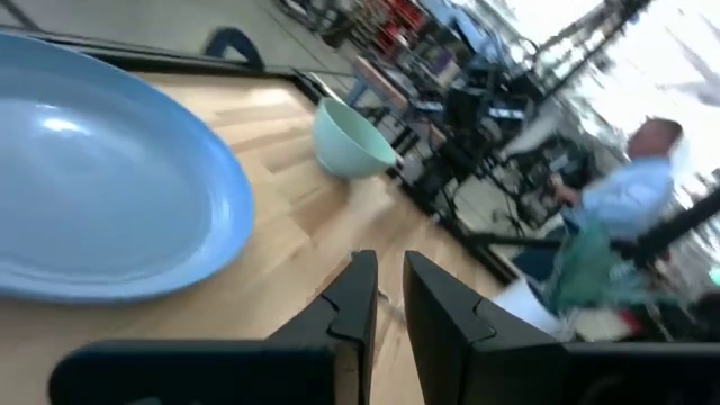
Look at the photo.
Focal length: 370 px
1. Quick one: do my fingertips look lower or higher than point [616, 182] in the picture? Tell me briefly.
In the picture, the fingertips appear lower than point [616, 182].
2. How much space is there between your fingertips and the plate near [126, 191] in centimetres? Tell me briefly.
Estimated at 27 cm.
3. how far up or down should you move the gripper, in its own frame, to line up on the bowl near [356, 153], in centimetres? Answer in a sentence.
The gripper should go 5 cm down.
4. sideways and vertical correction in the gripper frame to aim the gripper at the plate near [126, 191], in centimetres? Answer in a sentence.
Go 20 cm left and 3 cm down.
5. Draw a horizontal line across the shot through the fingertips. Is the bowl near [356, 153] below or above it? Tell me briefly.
The bowl near [356, 153] appears above the fingertips in the shot.
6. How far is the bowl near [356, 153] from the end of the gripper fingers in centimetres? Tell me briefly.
Estimated at 43 cm.
